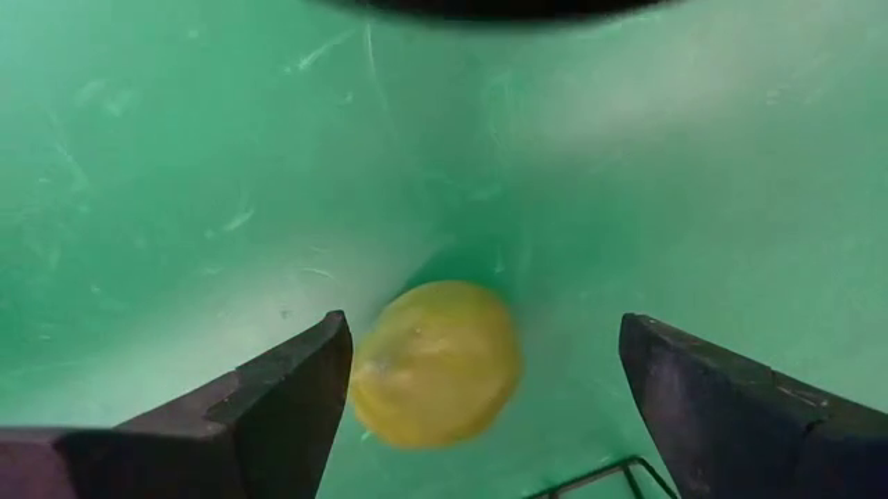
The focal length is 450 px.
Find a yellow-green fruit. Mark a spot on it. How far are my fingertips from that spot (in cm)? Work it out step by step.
Where the fingertips would meet: at (489, 333), depth ≈ 11.0 cm
Yellow-green fruit: at (436, 373), depth ≈ 11.9 cm
Ahead = object depth − fingertip depth = 11.9 − 11.0 = 0.9 cm
Right of the fingertips ≈ -1.3 cm
Down from the fingertips ≈ 1.3 cm
Total distance = √(ahead² + right² + down²) = √(0.9² + (-1.3)² + 1.3²) = 2.0 cm
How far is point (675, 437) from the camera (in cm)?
8.5
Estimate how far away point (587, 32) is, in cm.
12.6
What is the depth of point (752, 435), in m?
0.066
